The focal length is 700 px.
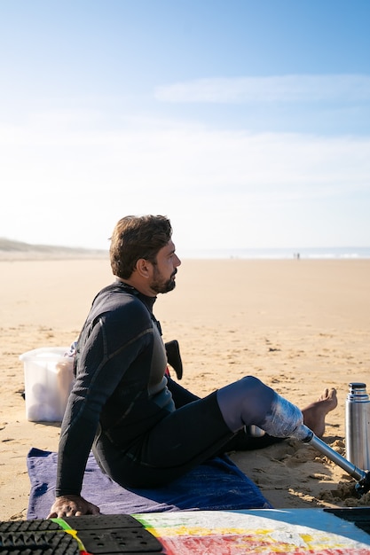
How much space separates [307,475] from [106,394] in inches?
71.2

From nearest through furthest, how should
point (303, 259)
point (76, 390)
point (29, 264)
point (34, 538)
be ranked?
point (34, 538) < point (76, 390) < point (29, 264) < point (303, 259)

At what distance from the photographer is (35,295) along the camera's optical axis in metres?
18.7

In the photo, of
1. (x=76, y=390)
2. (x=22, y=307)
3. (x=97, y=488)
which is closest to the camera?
(x=76, y=390)

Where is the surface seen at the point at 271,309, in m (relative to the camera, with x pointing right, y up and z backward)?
(1.81, -0.68, -14.69)

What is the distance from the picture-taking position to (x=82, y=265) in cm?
4688

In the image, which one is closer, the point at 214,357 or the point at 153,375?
the point at 153,375

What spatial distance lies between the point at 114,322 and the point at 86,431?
0.50 metres

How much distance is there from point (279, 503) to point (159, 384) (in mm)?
1004

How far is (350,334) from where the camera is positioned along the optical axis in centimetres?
1091

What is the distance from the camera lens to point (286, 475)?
436 cm

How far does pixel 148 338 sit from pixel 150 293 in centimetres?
36

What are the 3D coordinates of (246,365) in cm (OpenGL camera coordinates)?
(71, -102, -817)

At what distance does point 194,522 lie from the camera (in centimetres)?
268

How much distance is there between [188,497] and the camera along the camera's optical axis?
347 cm

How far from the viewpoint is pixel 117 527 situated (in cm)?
255

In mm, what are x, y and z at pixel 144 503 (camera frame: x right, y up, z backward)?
(-199, -1103, -3438)

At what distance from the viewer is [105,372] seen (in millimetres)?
3135

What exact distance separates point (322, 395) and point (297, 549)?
268 cm

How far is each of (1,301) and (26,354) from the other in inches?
467

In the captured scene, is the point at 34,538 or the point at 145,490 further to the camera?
the point at 145,490

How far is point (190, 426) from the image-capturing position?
3.28 m

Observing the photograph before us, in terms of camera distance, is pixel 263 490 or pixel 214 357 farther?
pixel 214 357
